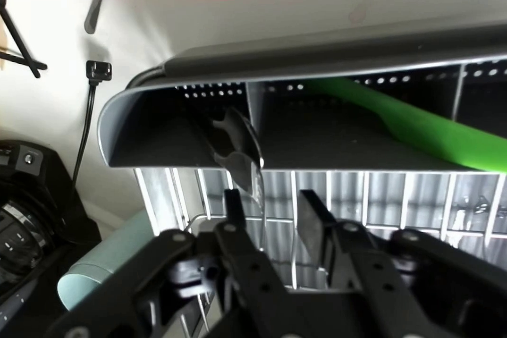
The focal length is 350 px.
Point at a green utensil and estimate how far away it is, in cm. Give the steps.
Location: (422, 124)
Opposite edges: (402, 141), (415, 107)
Size in the image = √((415 - 402)² + (141 - 107)²) = 36 px
True size ≈ 1.9 cm
Distance = focal length × true size / size in the image = 350 × 1.9 / 36 = 18.5 cm
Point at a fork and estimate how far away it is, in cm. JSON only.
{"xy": [240, 170], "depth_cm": 19.7}
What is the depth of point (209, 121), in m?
0.237
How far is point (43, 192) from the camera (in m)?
0.455
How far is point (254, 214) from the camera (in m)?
0.362
